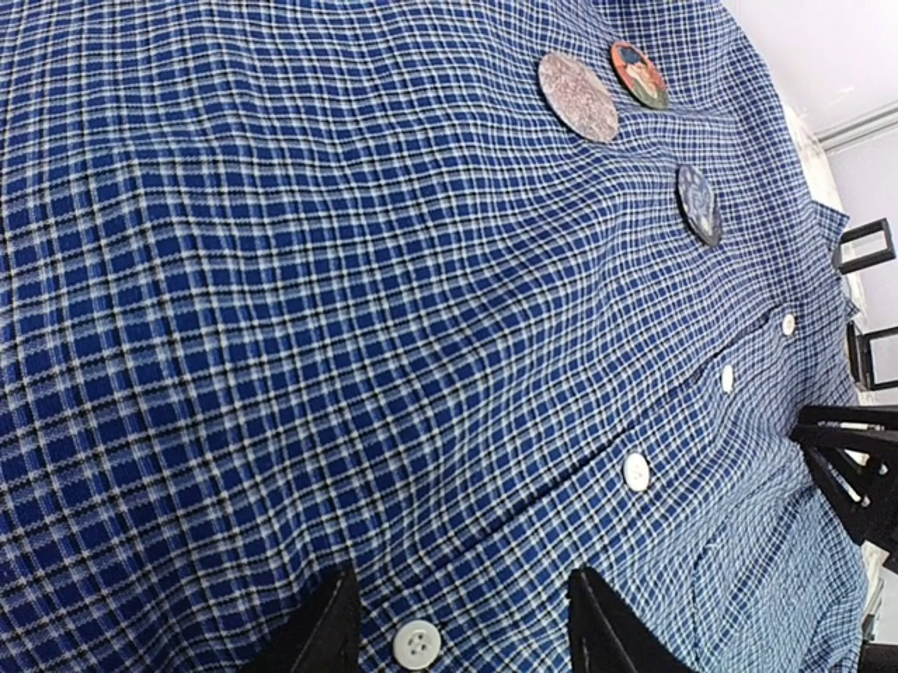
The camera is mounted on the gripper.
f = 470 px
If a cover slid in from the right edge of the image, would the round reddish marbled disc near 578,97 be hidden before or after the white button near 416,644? Before.
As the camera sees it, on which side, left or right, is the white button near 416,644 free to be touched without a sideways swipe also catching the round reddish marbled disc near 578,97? Left.
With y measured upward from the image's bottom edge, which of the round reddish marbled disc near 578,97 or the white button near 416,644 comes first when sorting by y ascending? The white button.
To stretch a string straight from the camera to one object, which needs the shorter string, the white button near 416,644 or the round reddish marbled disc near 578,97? The white button.
